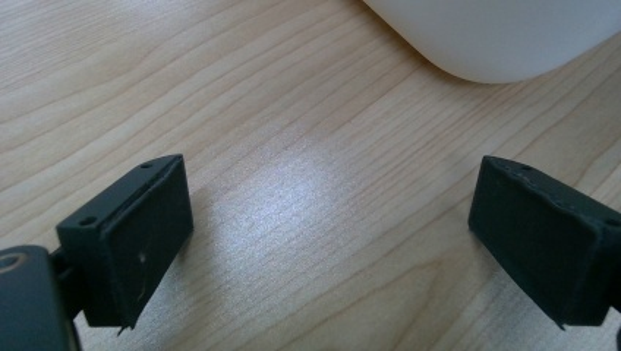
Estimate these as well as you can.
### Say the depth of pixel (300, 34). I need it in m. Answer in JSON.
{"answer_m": 0.137}

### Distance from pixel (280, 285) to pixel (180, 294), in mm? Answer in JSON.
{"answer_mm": 30}

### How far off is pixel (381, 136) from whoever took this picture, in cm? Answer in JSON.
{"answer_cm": 11.6}

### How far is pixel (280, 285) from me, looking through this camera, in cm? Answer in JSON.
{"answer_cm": 9.5}

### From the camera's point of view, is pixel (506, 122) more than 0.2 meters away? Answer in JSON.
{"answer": false}

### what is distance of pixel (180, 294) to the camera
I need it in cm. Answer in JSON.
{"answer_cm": 9.3}

